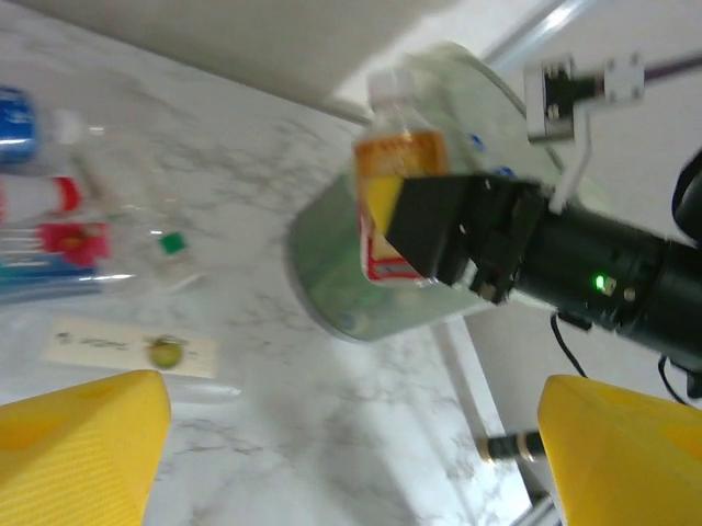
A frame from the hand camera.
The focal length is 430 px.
What planar nudge makes the fingers point straight at the blue label at <18, 117>? No need to be exact.
27cm to the left and 1cm up, roughly.
How far does the hand need to go straight ahead to be even with the marble at <342, 432>? No need to be exact.
Roughly 26cm.
Is the marble at <342, 432> leftward or rightward of the gripper?
The answer is left.
Give me the depth of the blue label at <18, 117>. No need to be exact.
Depth: 34cm.
